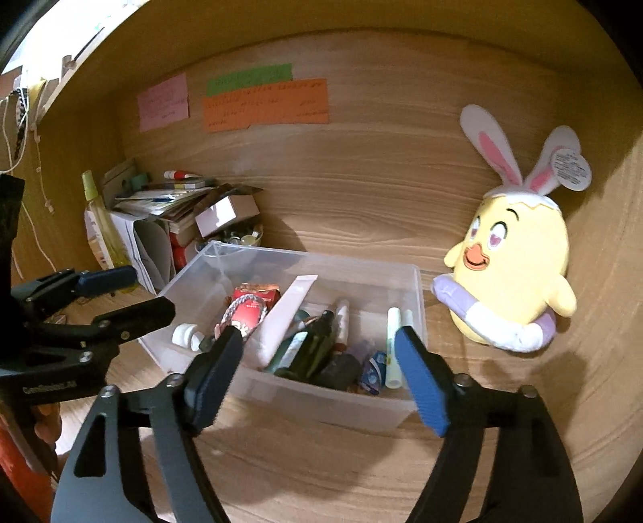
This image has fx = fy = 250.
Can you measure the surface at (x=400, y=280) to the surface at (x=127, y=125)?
Around 0.601 m

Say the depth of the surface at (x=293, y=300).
Around 0.254 m

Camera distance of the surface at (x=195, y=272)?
Around 0.274 m

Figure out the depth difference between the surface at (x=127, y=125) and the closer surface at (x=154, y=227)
Around 0.051 m

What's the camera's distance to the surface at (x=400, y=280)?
Around 0.267 m

